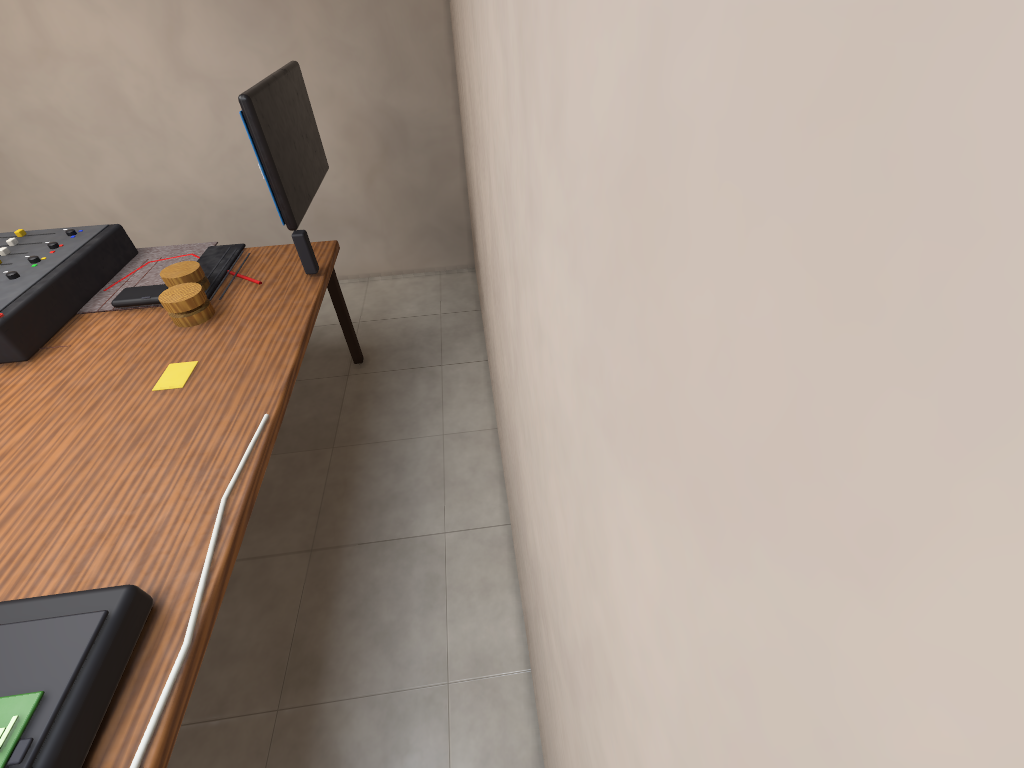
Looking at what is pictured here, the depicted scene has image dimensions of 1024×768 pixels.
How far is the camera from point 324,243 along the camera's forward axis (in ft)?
7.501

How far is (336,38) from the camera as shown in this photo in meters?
2.516

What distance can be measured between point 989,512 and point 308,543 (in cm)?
214.3

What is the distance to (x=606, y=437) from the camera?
251 millimetres

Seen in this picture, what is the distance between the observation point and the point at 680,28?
0.126 metres

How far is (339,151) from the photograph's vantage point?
2.894 meters

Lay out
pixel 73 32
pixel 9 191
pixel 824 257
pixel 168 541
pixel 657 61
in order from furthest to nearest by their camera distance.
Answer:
pixel 9 191 → pixel 73 32 → pixel 168 541 → pixel 657 61 → pixel 824 257

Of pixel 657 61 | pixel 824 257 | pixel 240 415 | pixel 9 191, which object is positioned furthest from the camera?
pixel 9 191

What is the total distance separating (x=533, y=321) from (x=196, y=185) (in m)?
3.407

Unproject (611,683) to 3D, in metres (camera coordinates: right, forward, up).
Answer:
(0.068, 0.307, -0.203)

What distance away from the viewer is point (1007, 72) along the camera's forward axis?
2.12 inches

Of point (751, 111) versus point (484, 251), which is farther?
point (484, 251)

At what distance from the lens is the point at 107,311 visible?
1875 mm

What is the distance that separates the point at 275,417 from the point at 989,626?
1.565 meters

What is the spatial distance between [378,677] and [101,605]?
903 mm

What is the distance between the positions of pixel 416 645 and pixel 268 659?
0.513 m

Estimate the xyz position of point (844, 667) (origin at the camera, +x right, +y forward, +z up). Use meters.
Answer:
(0.067, 0.091, -0.057)

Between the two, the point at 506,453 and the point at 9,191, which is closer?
the point at 506,453

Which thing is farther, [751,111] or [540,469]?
[540,469]

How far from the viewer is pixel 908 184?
0.067 m

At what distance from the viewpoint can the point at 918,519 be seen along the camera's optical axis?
0.072 meters

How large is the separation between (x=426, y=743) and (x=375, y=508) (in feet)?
2.929

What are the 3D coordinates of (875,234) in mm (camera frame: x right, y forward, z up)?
(59, 73, 24)
